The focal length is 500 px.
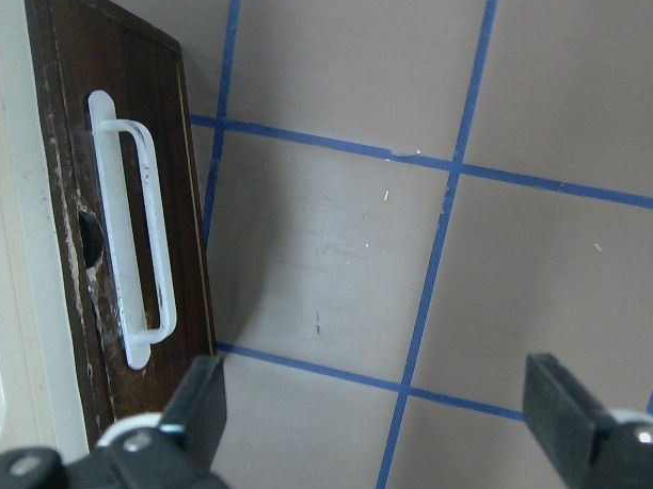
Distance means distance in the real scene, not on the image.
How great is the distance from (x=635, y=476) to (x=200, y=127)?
0.480 meters

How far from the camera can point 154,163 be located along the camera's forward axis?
1.168 ft

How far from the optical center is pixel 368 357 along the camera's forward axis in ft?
1.694

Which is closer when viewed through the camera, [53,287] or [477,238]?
[53,287]

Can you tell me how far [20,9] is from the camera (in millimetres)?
294

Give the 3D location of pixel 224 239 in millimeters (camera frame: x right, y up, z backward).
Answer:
(-105, 6, -518)

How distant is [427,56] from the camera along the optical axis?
459 millimetres

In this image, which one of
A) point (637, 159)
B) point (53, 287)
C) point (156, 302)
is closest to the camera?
point (53, 287)

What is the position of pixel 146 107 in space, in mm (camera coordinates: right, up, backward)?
(-151, 116, -423)

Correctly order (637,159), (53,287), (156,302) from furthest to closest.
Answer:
1. (637,159)
2. (156,302)
3. (53,287)

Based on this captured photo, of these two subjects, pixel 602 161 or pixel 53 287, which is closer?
pixel 53 287

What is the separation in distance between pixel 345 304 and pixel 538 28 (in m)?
0.314

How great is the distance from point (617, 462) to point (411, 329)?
41.7cm

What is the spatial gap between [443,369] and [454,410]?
46 millimetres

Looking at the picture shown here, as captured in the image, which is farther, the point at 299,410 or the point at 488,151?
the point at 299,410

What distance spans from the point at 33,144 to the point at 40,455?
0.255 m

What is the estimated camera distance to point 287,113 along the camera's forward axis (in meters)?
0.487

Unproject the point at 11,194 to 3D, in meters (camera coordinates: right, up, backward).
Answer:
(-0.176, 0.028, -0.282)

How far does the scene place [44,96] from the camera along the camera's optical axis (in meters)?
0.304

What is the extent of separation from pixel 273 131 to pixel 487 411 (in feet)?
1.167

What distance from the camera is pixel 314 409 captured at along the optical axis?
53.6 centimetres

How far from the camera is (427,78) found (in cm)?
46.2

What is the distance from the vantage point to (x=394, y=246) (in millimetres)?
493
